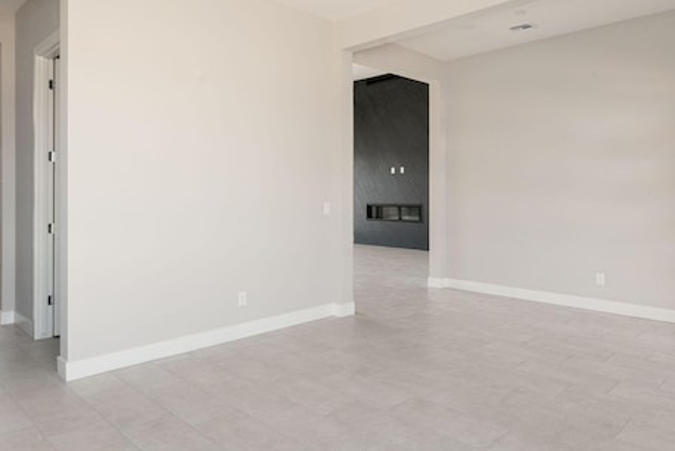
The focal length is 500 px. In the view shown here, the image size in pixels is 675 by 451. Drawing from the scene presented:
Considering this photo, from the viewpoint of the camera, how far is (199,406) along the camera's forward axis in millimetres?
2918

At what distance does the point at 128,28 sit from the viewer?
3.40m

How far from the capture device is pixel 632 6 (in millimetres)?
4688

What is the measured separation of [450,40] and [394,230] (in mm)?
5397

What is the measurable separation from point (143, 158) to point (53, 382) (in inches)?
63.1

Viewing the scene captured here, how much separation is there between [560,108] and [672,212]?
153 centimetres

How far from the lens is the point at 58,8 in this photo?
3635 mm

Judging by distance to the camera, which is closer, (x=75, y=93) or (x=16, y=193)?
(x=75, y=93)

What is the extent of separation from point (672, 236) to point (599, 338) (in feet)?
4.63

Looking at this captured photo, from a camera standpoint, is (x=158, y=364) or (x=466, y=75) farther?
(x=466, y=75)

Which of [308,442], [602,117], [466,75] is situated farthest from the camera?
[466,75]

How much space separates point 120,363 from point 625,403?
10.6 ft

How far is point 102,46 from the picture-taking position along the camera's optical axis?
3.27 m

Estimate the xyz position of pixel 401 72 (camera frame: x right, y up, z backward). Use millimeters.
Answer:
(756, 1831, -5919)

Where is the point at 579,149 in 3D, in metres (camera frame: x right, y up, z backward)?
(2.60, 0.83, -5.52)

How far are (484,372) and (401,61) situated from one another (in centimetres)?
373

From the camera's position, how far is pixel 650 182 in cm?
509

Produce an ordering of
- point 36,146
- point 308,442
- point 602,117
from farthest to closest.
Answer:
point 602,117 → point 36,146 → point 308,442

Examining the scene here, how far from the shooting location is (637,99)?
5101mm

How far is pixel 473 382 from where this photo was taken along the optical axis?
3384 millimetres

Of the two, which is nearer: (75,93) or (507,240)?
(75,93)

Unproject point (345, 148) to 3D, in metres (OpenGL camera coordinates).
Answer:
(0.07, 0.80, -5.07)

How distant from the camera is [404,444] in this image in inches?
100
